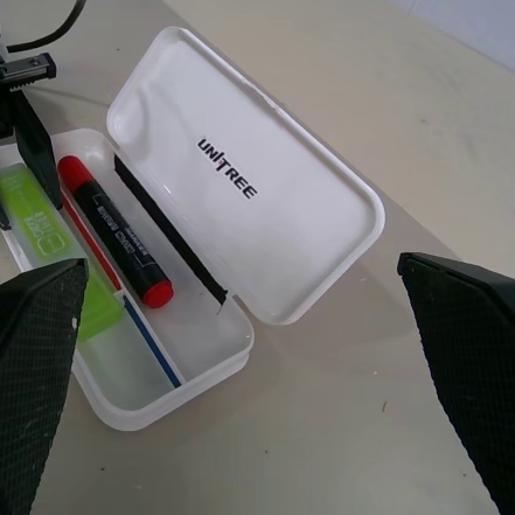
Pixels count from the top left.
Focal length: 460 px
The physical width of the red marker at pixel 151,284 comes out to 0.6 inches.
